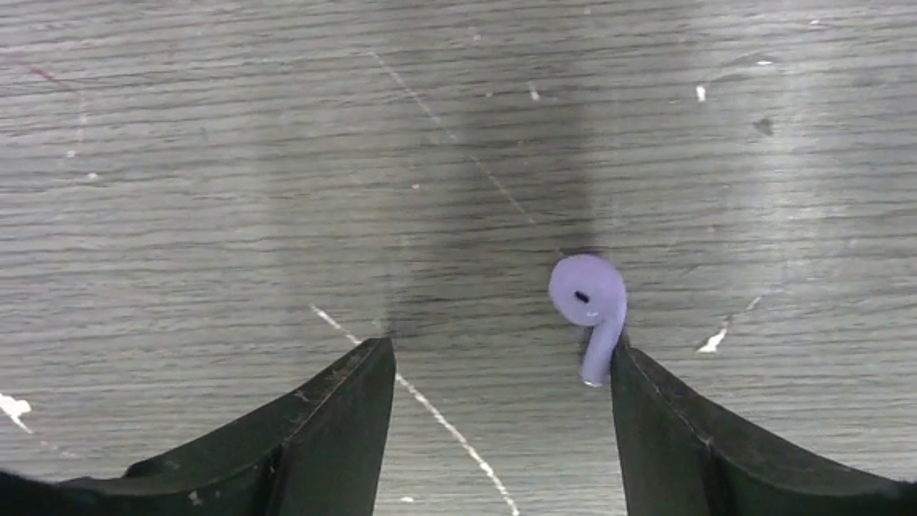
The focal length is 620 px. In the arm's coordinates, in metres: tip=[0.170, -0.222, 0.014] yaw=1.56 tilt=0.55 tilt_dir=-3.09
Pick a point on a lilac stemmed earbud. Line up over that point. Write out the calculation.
Lilac stemmed earbud: at (587, 284)
Spot straight below the gripper: (499, 350)
Offset right in the picture ≈ 0.020 m
Offset up in the picture ≈ 0.020 m
Picture right, in the arm's axes = (cos(yaw), sin(yaw)) = (cos(1.56), sin(1.56)) = (0.011, 1.000)
Picture up, in the arm's axes = (-sin(yaw), cos(yaw)) = (-1.000, 0.011)
Move = offset right * picture right + offset up * picture up = 0.020 * (0.011, 1.000) + 0.020 * (-1.000, 0.011) = (-0.020, 0.020) m
Target = tip + move = (0.170, -0.222) + (-0.020, 0.020) = (0.150, -0.202) m
Length of the move = sqrt((-0.020)^2 + 0.020^2) = 0.028 m
Lined up already (within 0.02 m)? 0.028 >= 0.02, so no
